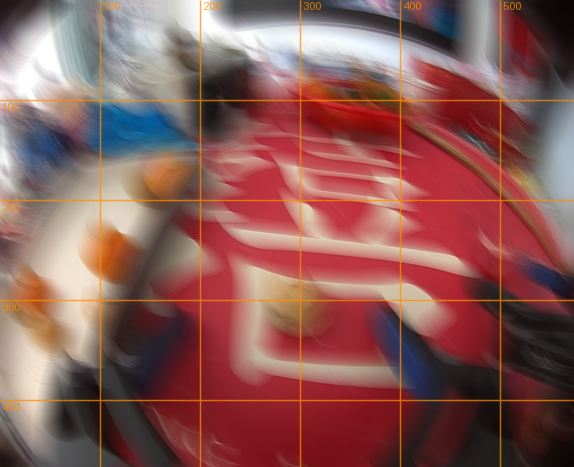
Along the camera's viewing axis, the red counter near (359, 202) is 167 mm out.
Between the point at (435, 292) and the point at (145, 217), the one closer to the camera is the point at (435, 292).
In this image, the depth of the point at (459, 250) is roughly 136 mm.
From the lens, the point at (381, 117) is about 189 mm away.
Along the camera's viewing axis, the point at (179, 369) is 97 mm out.
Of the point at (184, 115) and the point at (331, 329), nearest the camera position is the point at (331, 329).
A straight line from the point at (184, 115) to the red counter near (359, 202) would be 215 mm long.
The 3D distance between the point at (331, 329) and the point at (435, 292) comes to 77 mm.
